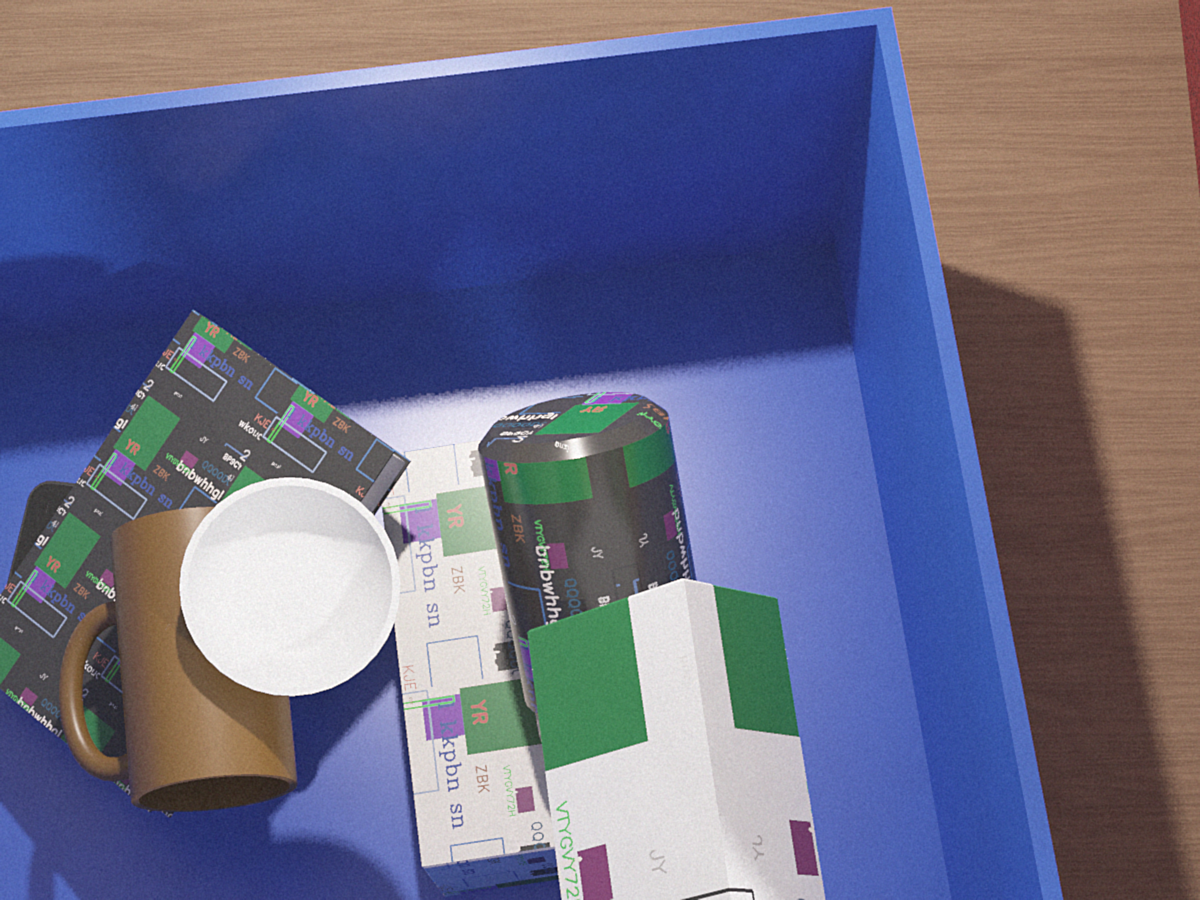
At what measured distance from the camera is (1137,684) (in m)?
1.285

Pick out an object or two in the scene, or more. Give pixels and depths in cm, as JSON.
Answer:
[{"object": "box", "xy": [464, 684], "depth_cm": 120.9}]

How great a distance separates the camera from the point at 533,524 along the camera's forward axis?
1116 millimetres

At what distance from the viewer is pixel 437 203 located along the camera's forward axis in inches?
49.49

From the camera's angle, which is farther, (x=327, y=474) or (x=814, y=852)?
(x=327, y=474)

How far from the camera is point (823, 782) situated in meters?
1.265

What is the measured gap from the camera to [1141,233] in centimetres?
136.3

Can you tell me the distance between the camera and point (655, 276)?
4.432 feet

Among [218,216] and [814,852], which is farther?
[218,216]

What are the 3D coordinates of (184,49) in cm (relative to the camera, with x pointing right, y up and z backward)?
(-20.7, 20.0, -139.6)

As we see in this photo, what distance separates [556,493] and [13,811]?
32.4 cm

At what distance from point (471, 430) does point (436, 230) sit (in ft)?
0.330

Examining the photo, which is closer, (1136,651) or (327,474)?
(327,474)

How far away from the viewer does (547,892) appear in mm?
1248

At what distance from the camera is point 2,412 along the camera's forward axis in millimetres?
1326

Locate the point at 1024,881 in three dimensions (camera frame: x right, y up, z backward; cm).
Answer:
(16.1, -16.4, -106.2)

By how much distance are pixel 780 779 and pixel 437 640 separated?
0.732ft

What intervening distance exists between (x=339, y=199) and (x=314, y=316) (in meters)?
0.115
